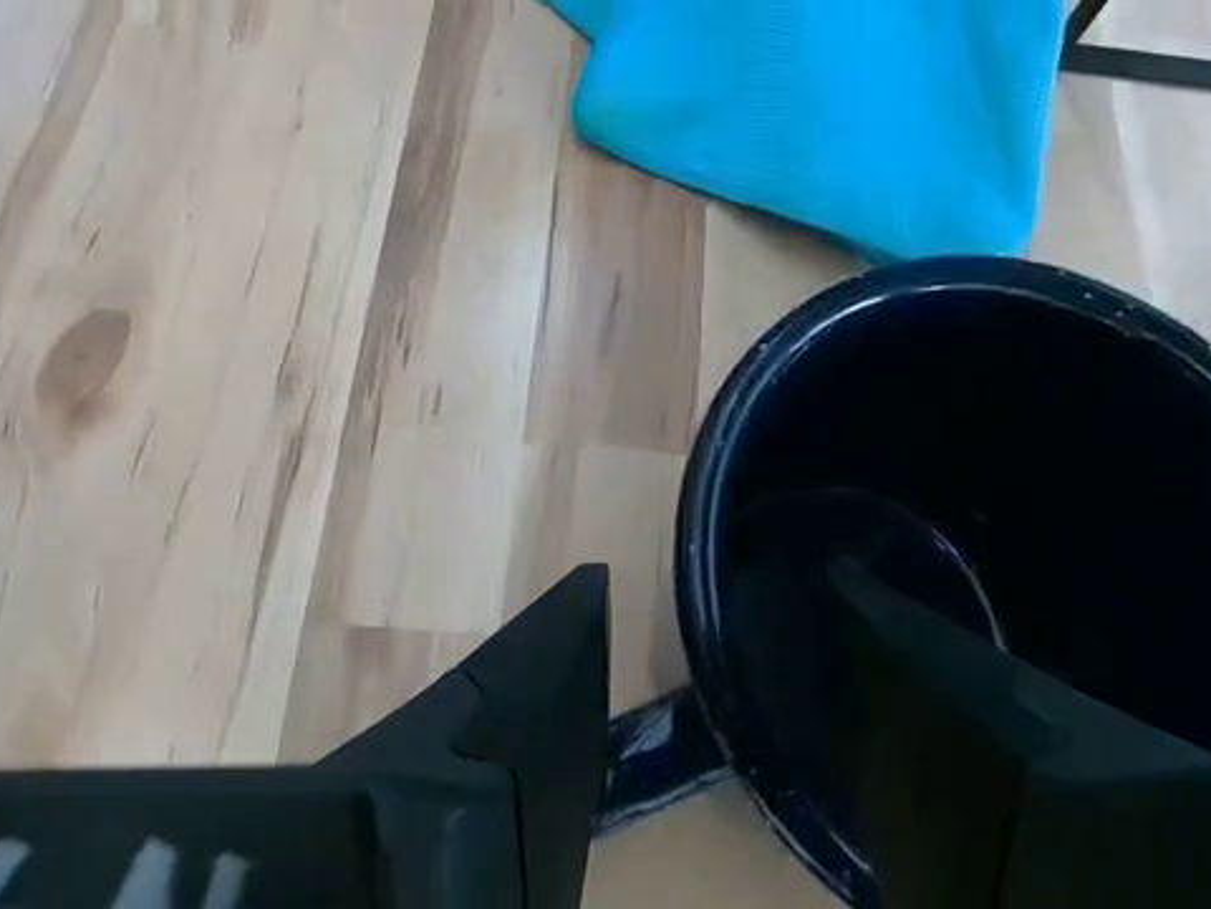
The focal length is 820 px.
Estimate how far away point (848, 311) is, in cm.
12.5
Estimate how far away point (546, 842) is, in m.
0.065
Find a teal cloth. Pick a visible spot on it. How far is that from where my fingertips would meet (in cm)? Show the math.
Where the fingertips would meet: at (723, 595), depth ≈ 10.9 cm
Teal cloth: at (843, 112), depth ≈ 24.1 cm
Forward = object depth - fingertip depth = 24.1 - 10.9 = 13.2 cm
Right of the fingertips ≈ 4.9 cm
Down from the fingertips ≈ -12.0 cm
Straight-line distance = sqrt(forward^2 + right^2 + down^2) = sqrt(13.2^2 + 4.9^2 + (-12.0)^2) = 18.5 cm
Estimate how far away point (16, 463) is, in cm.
19.2
